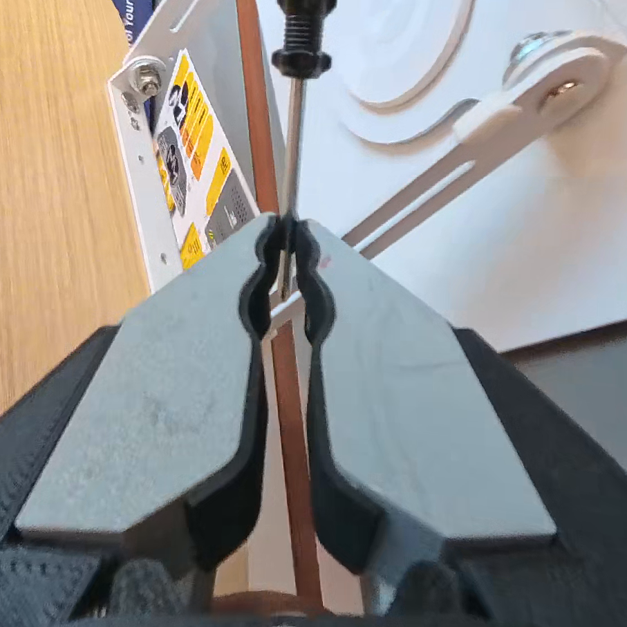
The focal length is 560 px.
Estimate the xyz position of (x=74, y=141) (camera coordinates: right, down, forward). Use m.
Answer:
(-0.093, -0.067, 0.206)

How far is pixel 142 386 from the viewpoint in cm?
8.4

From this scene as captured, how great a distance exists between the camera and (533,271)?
5.91 inches

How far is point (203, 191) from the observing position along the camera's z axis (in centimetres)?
33.0

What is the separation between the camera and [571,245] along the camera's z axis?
0.463ft

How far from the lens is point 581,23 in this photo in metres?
0.133

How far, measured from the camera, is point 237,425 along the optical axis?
0.078m

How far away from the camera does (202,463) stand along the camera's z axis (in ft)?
0.240

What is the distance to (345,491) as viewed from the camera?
0.071 meters

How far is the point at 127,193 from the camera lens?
22.3 centimetres

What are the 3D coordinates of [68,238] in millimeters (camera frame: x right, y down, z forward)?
(-83, -26, 181)

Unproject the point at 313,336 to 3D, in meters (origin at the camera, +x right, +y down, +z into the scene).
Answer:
(-0.001, 0.004, 0.110)
